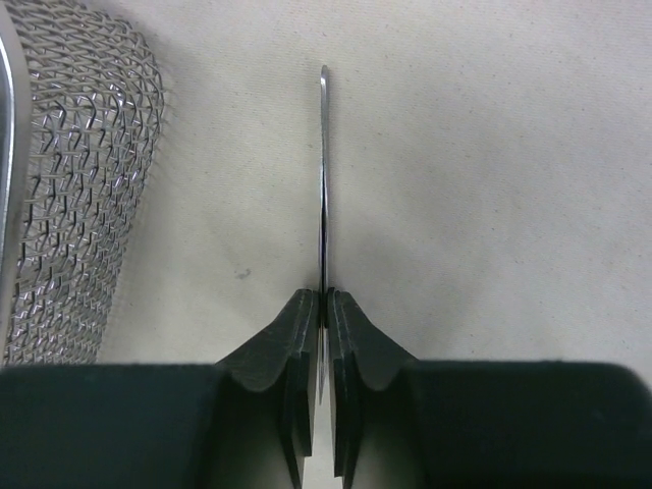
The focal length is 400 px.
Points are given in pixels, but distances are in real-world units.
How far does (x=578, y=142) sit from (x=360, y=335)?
0.302ft

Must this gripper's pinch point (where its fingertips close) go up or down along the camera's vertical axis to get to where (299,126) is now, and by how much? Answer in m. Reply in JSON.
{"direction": "up", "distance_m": 0.057}

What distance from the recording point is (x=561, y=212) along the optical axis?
0.13 m

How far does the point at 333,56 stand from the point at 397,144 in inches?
1.34

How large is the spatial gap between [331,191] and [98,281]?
0.285ft

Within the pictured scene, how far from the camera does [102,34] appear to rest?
102mm

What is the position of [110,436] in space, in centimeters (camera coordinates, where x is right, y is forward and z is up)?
(-1.5, 2.8, -1.4)

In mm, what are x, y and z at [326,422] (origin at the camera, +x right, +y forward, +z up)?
(1, 170, -76)

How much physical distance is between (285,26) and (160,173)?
0.07 m

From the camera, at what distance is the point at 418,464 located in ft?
0.10

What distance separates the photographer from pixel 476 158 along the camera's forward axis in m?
0.13

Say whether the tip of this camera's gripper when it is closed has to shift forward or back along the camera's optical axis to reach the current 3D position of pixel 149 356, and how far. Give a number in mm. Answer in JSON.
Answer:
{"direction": "forward", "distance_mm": 22}

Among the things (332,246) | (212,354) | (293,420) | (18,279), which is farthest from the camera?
(212,354)

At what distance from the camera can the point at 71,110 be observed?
8.9 cm

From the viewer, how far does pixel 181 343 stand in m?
0.17

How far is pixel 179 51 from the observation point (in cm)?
13.0

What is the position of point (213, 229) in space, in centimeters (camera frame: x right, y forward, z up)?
(-4.1, 14.9, 0.5)

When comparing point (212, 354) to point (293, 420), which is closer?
point (293, 420)

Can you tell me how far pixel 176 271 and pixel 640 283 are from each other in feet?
0.54

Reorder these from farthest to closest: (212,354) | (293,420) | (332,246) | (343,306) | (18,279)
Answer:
1. (212,354)
2. (332,246)
3. (343,306)
4. (18,279)
5. (293,420)

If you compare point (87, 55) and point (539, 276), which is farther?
point (539, 276)

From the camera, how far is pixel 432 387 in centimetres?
3.1

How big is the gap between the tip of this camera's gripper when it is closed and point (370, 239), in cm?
2.9

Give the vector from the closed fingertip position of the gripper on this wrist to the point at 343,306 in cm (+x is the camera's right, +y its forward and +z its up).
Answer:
(0.9, -3.1, 0.0)

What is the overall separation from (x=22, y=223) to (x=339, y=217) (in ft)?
0.29

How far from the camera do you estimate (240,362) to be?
0.08m
